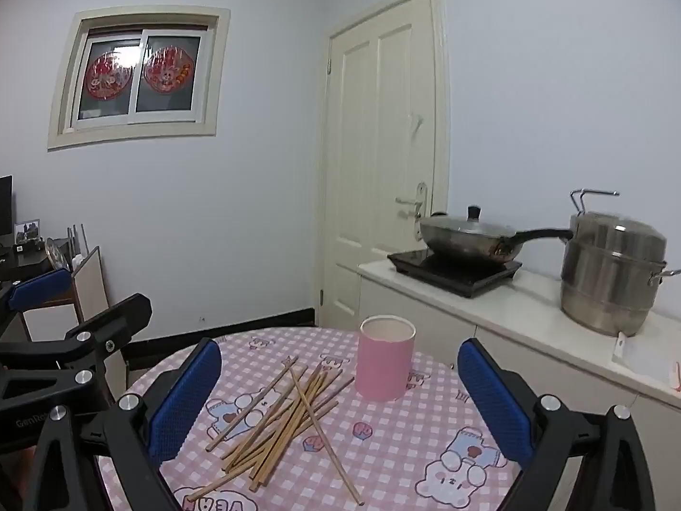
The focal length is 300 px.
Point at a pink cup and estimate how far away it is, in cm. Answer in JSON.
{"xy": [385, 346], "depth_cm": 37.4}
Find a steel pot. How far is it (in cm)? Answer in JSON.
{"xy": [459, 238], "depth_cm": 68.7}
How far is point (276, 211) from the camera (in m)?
1.791
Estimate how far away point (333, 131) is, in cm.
169.9
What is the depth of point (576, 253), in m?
0.491
